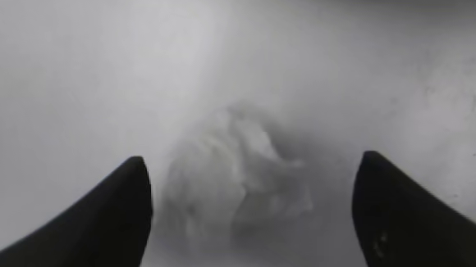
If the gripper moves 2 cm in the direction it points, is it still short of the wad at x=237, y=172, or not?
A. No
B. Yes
B
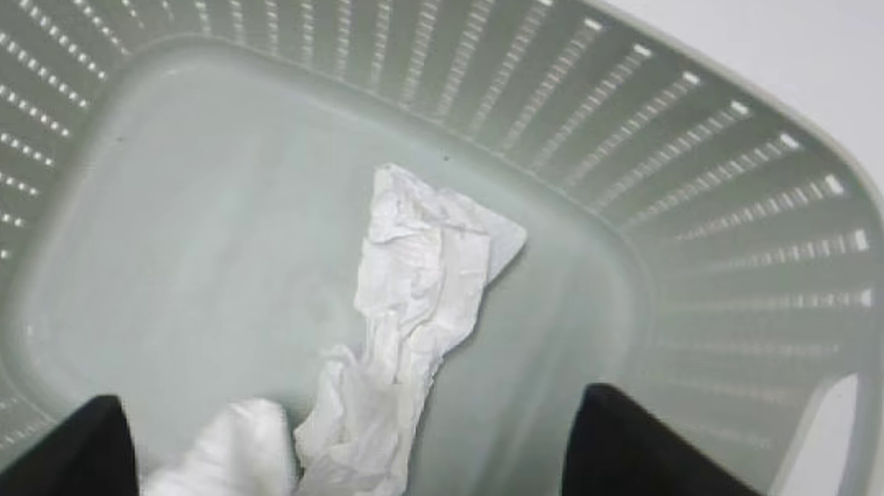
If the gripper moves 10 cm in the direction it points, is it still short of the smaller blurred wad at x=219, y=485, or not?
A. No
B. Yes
A
